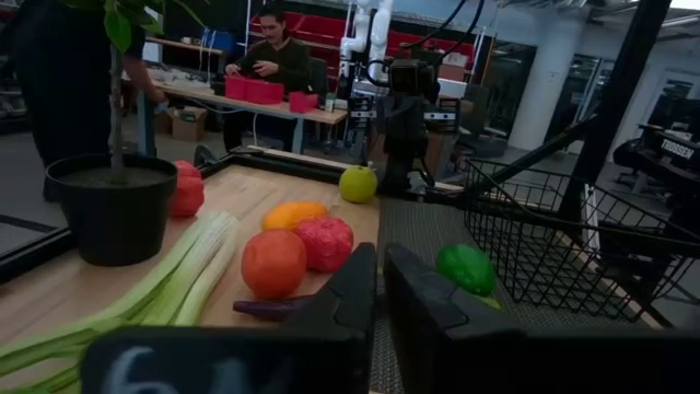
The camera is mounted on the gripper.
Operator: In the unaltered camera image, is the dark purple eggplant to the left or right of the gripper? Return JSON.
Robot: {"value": "left"}
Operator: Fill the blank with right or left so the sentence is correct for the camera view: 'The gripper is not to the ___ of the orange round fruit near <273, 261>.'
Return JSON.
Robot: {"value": "left"}
